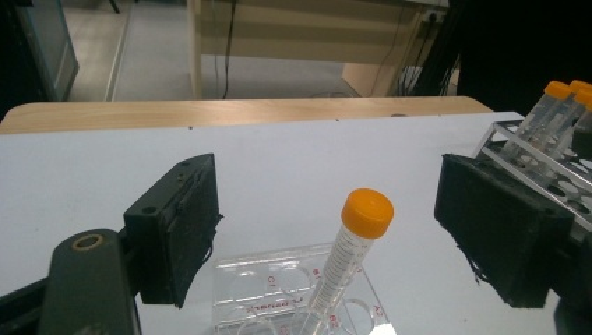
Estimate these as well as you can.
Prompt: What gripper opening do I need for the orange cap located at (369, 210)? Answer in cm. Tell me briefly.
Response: Maybe 2.0 cm.

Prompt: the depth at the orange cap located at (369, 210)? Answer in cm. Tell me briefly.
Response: Roughly 12.7 cm from the viewpoint.

